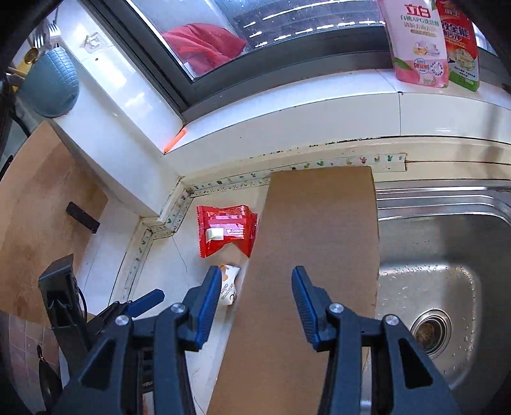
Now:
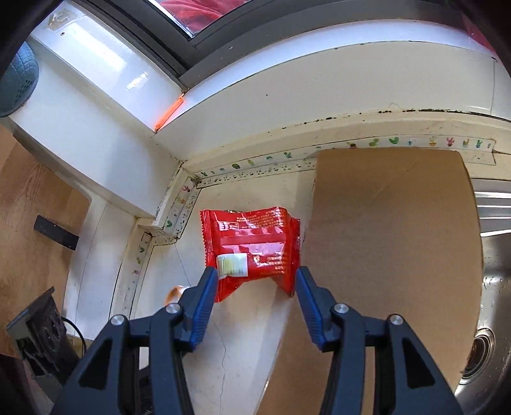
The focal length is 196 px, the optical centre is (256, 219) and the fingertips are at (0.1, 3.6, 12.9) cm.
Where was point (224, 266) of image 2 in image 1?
[210, 234]
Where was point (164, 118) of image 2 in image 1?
[171, 144]
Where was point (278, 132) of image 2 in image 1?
[247, 160]
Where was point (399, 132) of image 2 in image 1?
[323, 157]
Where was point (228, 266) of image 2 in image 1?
[212, 235]
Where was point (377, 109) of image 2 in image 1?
[308, 144]
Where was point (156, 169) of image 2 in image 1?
[162, 180]
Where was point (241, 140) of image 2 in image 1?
[224, 164]
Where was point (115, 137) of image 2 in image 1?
[135, 152]
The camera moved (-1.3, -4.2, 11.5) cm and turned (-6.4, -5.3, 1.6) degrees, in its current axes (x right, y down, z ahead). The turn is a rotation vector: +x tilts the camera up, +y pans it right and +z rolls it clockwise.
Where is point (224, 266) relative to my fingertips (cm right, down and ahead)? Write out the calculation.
Match in image 1: (210, 234)
Lens distortion: small
With the camera's turn undone = (210, 234) rotated by (6.4, 5.3, -1.6) degrees = (229, 213)
Shift in y = 213 - 266 = -53 px
Pixels from centre = 213 - 219 = -6 px
Depth = (focal length * move down - pixels from centre * move ahead) / shift = (196 * (-4.2) - (-6) * 11.5) / (-53) = (-823.2 - (-69)) / (-53) = -754.2 / (-53) = 14.2 cm
Right of the camera = (x - centre x) * depth / focal length = (224 - 256) * 14.2 / 196 = -2.3 cm
Down from the camera = (y - centre y) * depth / focal length = (266 - 219) * 14.2 / 196 = 3.4 cm
From the fingertips = (right, down, depth) - fingertips = (-2.3, 3.4, 14.2) - (0.1, 3.6, 12.9) = (-2.4, -0.2, 1.3) cm
Between the fingers? maybe
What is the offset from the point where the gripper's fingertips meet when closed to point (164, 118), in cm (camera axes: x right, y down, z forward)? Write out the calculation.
Match in image 1: (171, 144)
Lens distortion: noticeable, but triangulation still works here
With the camera's turn undone = (171, 144) rotated by (6.4, 5.3, -1.6) degrees = (186, 123)
Shift in x = 186 - 164 = 22 px
Pixels from centre = 186 - 256 = -70 px
Depth = (focal length * move right - pixels from centre * move ahead) / shift = (196 * (-1.3) - (-70) * 11.5) / 22 = (-254.8 - (-805)) / 22 = 550.2 / 22 = 25.0 cm
Right of the camera ~ -14.2 cm
Down from the camera ~ -15.6 cm
From the fingertips = (right, down, depth) - fingertips = (-14.2, -15.6, 25.0) - (0.1, 3.6, 12.9) = (-14.3, -19.2, 12.1) cm
Between the fingers? no
